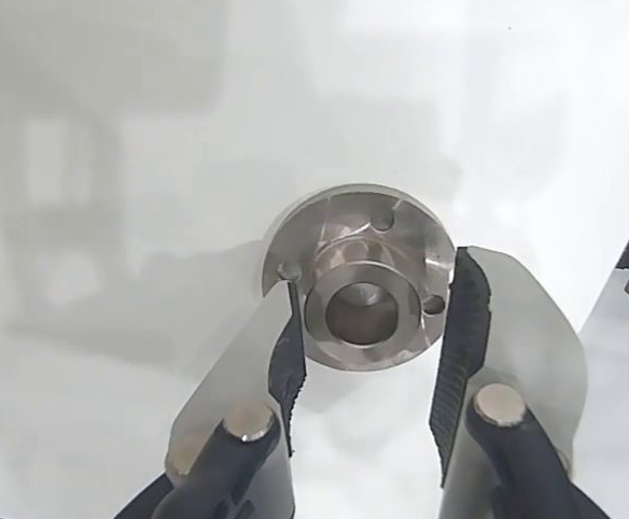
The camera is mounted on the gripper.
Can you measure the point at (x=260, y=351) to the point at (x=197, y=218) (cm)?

5.6 cm

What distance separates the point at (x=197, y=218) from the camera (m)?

0.149 m

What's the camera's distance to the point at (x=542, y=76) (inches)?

4.9 in

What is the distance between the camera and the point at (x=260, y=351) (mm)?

107 mm

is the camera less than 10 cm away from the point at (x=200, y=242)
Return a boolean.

False

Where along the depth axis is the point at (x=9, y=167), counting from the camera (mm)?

149 mm

